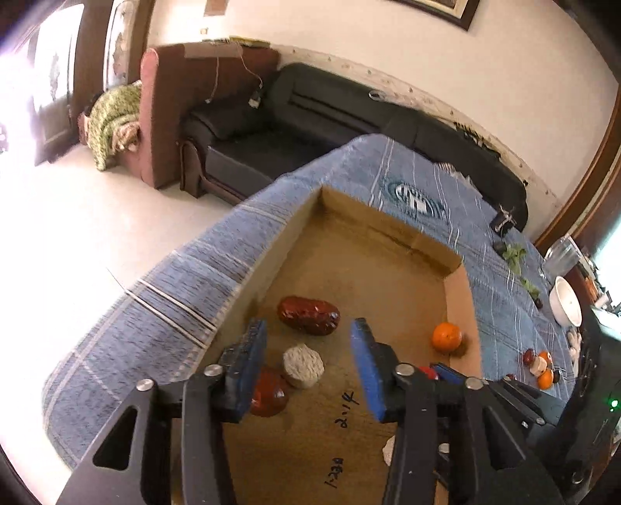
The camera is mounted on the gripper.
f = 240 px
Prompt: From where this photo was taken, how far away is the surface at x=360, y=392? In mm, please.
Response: 152 millimeters.

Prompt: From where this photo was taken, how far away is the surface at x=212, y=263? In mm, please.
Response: 186 millimeters.

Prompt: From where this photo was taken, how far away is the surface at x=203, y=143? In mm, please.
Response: 1052 millimeters.

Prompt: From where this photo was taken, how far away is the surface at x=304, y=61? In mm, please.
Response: 1230 millimeters.

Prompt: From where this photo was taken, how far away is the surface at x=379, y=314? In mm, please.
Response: 204 millimeters.

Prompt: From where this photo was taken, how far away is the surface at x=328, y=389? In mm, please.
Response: 148 millimeters.

